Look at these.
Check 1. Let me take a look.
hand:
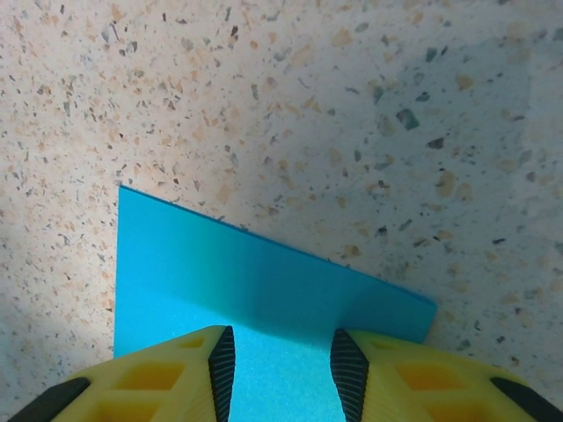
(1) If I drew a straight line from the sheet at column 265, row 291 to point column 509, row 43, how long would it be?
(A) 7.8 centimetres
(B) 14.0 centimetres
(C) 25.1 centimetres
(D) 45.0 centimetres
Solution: A
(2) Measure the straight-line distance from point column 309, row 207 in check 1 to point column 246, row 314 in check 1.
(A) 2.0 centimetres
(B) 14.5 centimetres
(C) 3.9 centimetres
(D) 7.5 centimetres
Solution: C
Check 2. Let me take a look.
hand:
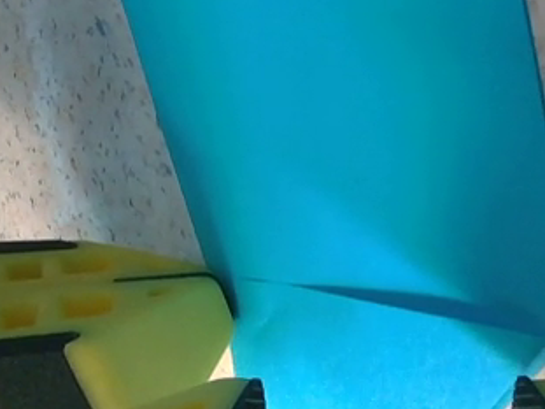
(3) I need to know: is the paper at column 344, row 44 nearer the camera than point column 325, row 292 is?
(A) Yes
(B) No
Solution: A
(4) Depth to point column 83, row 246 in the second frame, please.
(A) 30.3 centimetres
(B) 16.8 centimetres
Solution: B
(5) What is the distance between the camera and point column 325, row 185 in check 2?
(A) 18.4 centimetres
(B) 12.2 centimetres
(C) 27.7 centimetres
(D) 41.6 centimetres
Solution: B
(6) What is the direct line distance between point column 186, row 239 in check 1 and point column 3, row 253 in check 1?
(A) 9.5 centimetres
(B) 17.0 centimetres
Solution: A
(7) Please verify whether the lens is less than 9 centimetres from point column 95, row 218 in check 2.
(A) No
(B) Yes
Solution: A
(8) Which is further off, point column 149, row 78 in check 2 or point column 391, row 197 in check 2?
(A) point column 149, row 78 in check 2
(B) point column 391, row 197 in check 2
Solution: A
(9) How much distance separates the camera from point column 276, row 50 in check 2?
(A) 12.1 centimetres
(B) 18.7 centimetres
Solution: A
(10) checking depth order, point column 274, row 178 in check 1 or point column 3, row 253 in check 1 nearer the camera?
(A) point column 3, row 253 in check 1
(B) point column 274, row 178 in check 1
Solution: B
